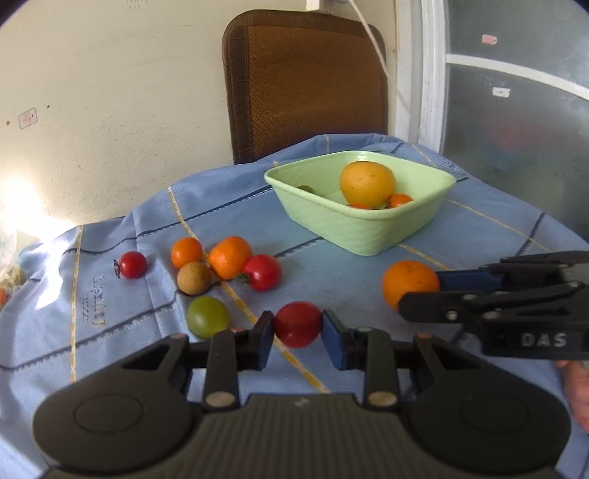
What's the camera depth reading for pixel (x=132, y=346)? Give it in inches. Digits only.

6.4

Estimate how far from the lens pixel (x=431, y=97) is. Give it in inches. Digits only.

19.7

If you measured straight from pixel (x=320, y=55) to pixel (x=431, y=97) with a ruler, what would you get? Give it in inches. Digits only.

11.1

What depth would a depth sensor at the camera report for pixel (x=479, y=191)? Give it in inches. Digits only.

14.7

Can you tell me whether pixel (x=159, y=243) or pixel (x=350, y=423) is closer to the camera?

pixel (x=350, y=423)

